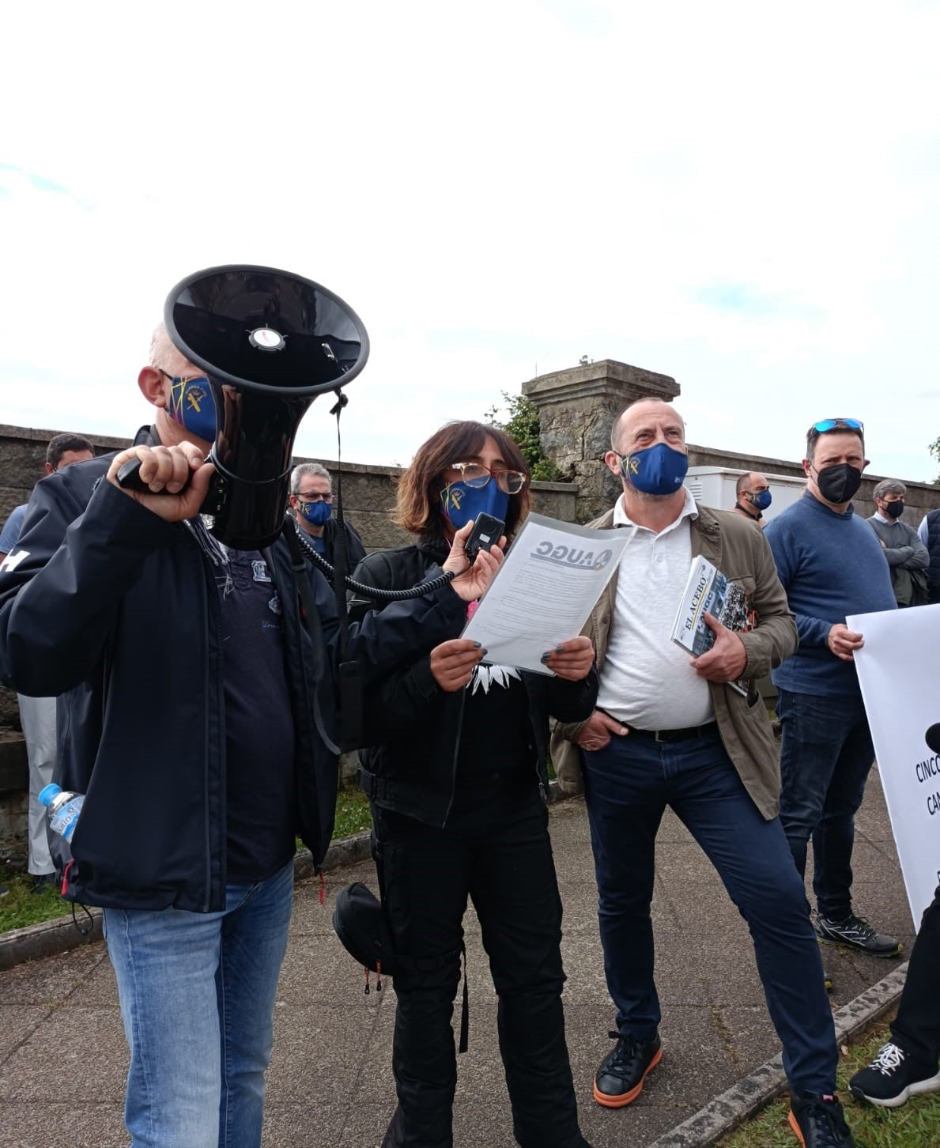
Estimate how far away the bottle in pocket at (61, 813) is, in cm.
150.7
